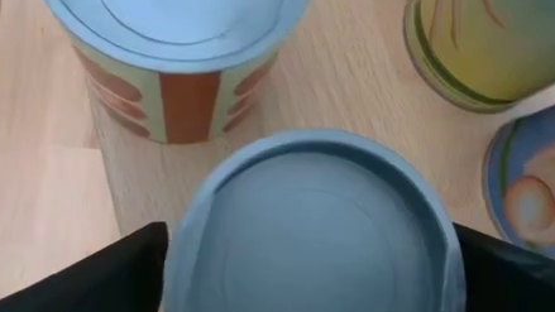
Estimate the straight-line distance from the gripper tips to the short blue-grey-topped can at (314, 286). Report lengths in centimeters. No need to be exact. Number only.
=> 2
